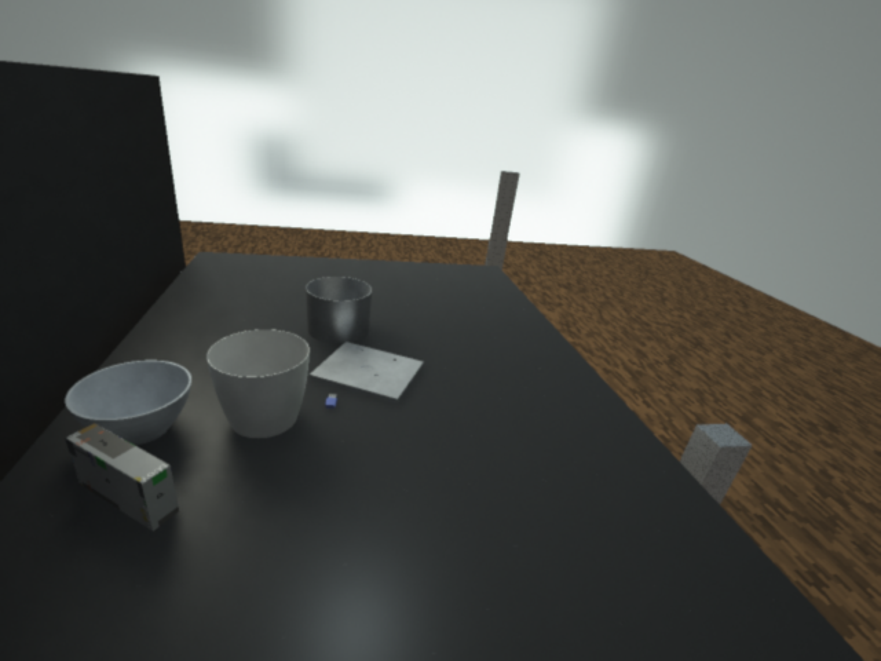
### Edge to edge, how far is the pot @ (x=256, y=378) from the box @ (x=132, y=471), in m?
0.12

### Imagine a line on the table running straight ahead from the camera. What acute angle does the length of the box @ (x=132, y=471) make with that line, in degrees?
68

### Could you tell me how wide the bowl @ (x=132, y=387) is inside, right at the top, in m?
0.14

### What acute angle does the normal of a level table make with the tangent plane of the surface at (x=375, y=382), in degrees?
90

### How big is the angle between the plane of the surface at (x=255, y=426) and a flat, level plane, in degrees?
76

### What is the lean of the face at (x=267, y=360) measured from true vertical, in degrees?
9

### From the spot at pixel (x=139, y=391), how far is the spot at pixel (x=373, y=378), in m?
0.37

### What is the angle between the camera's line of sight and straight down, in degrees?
64

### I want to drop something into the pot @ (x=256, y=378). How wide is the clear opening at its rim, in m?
0.14

